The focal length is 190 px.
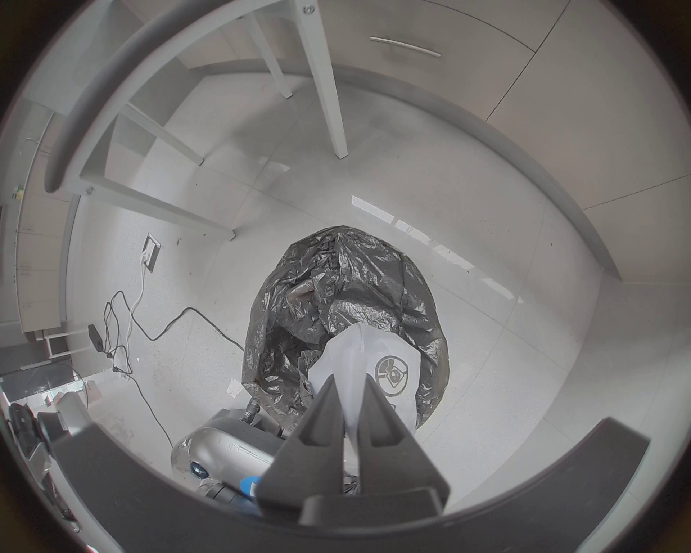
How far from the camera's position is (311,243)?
0.674 feet

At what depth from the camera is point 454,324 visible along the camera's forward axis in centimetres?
41.6

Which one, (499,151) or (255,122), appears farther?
(255,122)

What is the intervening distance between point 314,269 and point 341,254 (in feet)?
0.105

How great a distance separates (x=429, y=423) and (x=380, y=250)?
54.0 cm

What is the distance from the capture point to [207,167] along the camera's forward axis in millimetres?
474

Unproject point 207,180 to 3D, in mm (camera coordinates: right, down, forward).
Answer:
(-447, -311, 473)

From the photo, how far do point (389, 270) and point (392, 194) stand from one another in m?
0.322

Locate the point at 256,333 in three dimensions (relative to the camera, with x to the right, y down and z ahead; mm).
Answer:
(-96, 60, 182)

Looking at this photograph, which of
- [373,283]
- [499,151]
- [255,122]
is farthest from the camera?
[255,122]

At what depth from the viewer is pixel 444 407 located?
0.416 meters

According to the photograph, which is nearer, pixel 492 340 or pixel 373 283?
pixel 373 283

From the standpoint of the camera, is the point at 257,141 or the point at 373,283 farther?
the point at 257,141

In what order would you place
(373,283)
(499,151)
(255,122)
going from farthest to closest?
(255,122) > (499,151) > (373,283)

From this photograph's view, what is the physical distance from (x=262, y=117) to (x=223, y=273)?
0.511 metres

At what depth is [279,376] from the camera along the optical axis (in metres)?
0.194

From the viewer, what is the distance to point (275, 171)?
0.453 meters

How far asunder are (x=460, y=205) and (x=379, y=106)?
37.8 centimetres

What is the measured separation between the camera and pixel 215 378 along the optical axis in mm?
468

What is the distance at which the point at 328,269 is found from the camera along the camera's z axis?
7.28 inches

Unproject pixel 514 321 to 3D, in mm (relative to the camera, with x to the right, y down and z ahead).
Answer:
(469, 125, 400)

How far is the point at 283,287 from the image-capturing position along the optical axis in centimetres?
19.3

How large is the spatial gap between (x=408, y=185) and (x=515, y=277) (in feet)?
1.260
